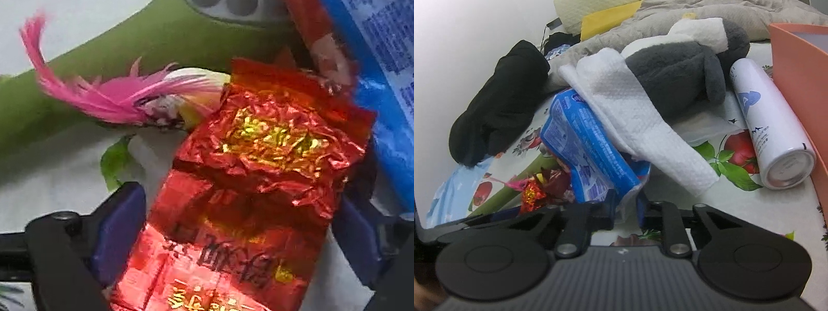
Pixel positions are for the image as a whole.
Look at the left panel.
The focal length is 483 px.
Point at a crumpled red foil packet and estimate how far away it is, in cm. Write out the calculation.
Position in the image: (241, 192)
Edges: (164, 180), (321, 253)
Size in pixels = sqrt((321 - 164)^2 + (253 - 180)^2) = 173 px
Real size: about 5.3 cm
Distance from the camera = focal length * real size / size in pixels = 483 * 5.3 / 173 = 14.8 cm
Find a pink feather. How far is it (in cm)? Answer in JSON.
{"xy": [118, 100], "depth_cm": 16.9}
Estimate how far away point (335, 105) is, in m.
0.15
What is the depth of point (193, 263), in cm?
13.6
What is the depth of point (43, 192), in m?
0.17
